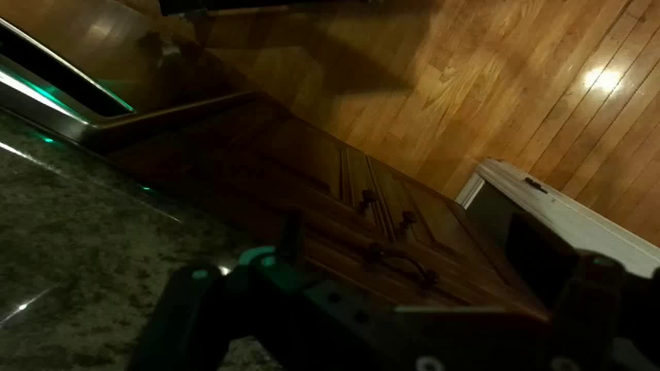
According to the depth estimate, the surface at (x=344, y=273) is 378 mm from the camera.
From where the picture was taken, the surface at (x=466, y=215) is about 1154 mm away.
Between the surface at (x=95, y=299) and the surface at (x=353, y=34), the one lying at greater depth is the surface at (x=353, y=34).
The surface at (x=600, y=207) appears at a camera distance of 1273 mm.
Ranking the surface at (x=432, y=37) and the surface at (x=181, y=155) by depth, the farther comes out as the surface at (x=432, y=37).
